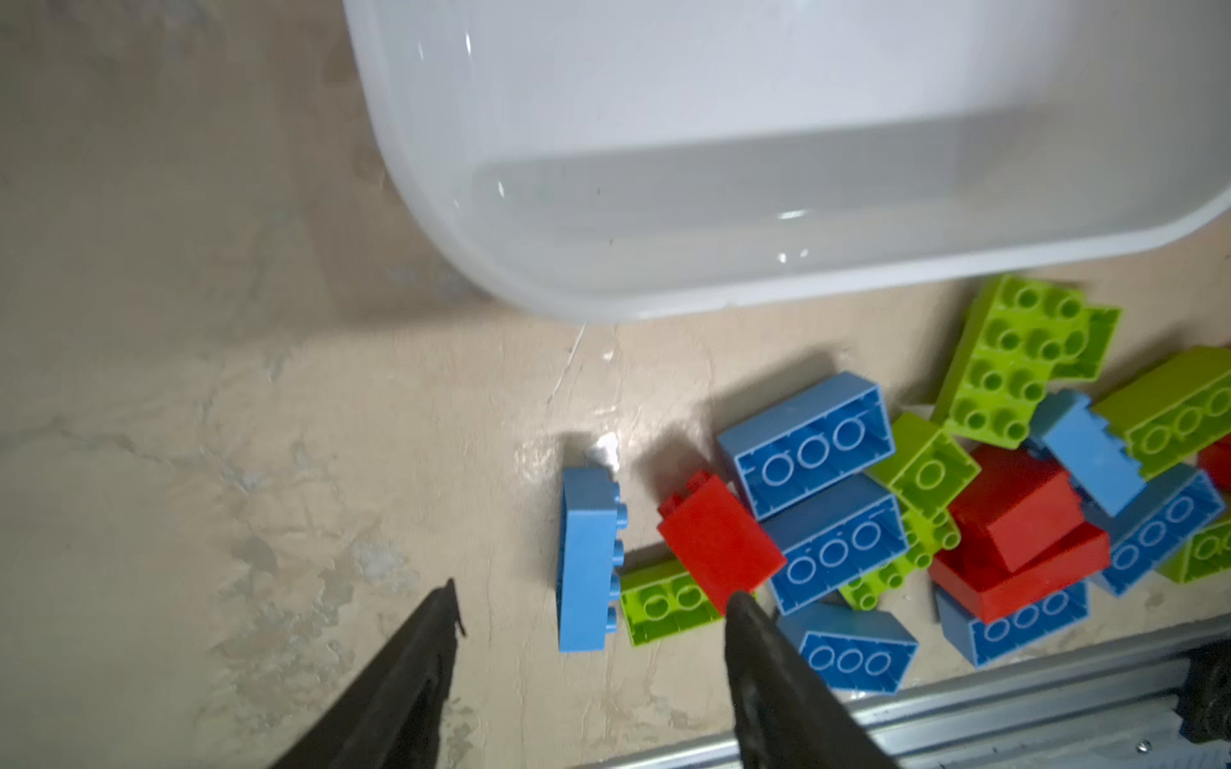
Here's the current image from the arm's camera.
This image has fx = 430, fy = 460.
| the blue lego at pixel <592, 511> width across (cm) | 2.6 |
| d(the small blue brick at pixel <985, 642>, the blue lego at pixel <592, 511>) (cm) | 22.5 |
